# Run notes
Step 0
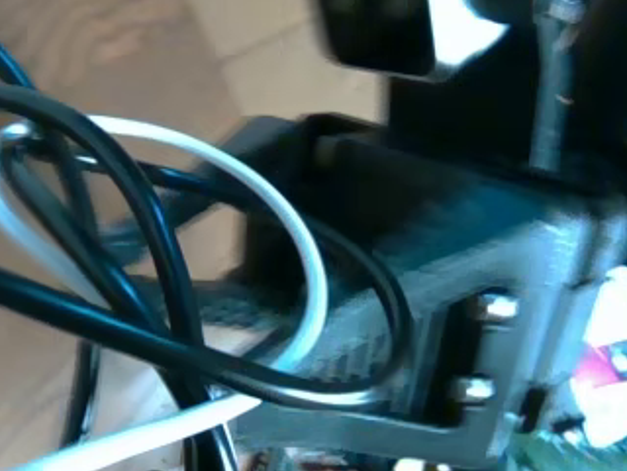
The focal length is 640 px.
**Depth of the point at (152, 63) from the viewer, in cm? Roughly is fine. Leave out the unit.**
67

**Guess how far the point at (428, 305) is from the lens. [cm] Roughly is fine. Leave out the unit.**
12

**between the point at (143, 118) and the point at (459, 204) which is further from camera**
point at (143, 118)

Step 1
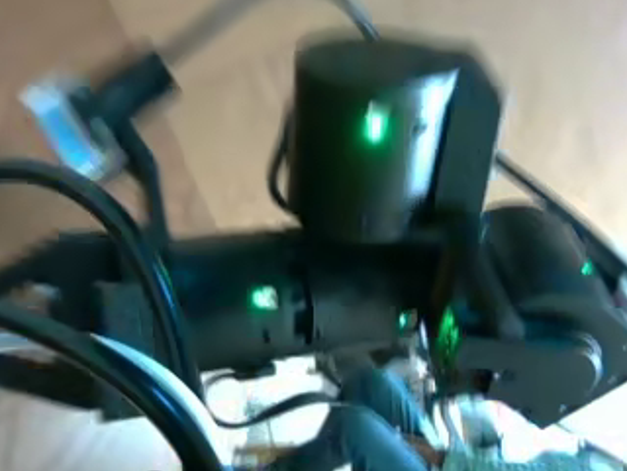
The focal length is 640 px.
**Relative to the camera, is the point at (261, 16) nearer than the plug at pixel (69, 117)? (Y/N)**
N

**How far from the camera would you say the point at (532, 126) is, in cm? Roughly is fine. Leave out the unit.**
85

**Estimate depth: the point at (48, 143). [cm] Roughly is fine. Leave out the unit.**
58

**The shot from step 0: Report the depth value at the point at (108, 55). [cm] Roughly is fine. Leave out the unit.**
59

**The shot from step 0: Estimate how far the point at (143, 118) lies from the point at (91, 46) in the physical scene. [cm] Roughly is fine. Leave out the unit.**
8

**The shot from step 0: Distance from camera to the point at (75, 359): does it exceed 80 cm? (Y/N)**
N

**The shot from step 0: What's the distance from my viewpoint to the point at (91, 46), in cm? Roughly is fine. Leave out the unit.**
57

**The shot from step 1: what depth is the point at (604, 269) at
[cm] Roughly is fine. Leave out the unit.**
29

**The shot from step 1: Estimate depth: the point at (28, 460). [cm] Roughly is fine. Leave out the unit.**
42

